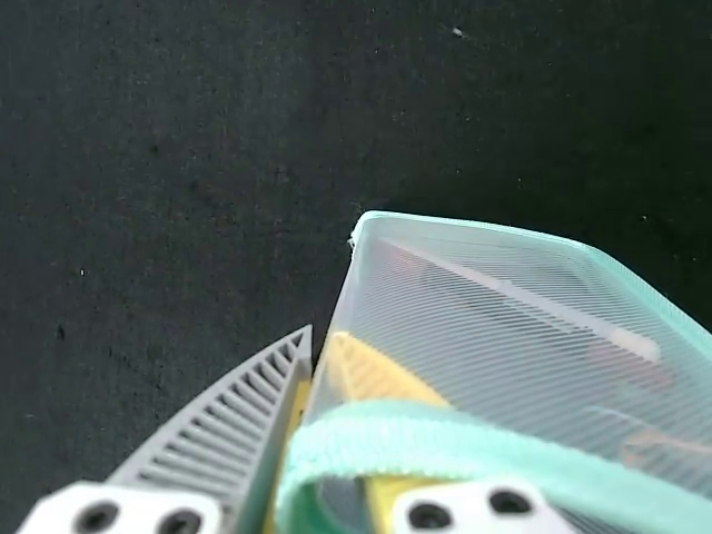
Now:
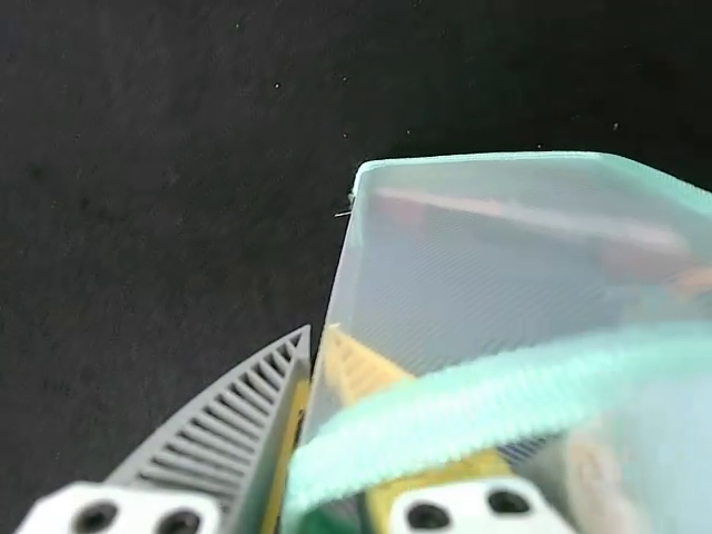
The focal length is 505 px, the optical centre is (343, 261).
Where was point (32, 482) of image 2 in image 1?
[52, 456]
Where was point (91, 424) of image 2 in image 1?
[132, 406]
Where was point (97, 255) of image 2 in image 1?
[183, 232]
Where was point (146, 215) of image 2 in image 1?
[243, 202]
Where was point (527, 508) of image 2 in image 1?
on the gripper
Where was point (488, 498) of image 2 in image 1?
on the gripper
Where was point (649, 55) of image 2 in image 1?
out of view
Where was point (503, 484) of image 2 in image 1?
on the gripper
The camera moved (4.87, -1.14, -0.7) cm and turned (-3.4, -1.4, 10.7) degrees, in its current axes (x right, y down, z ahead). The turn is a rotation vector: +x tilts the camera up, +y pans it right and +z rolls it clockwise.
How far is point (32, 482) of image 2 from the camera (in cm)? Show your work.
Match in image 1: (52, 456)
Lens distortion: small
Without the rotation = (52, 456) rotated by (3.4, 1.4, -10.7) degrees = (112, 467)
Shift in x = 112 - 32 = 80 px
Pixels from centre = 112 - 343 = -231 px
Depth = (focal length · move right - pixels from centre · move ahead) / shift = (505 · 4.87 - (-231) · (-0.7)) / 80 = (2459.35 - 161.7) / 80 = 2297.65 / 80 = 28.7 cm
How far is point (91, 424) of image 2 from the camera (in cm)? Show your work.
Match in image 1: (132, 406)
Lens distortion: small
Without the rotation = (132, 406) rotated by (3.4, 1.4, -10.7) degrees = (177, 407)
Shift in x = 177 - 91 = 86 px
Pixels from centre = 177 - 343 = -166 px
Depth = (focal length · move right - pixels from centre · move ahead) / shift = (505 · 4.87 - (-166) · (-0.7)) / 86 = (2459.35 - 116.2) / 86 = 2343.15 / 86 = 27.2 cm
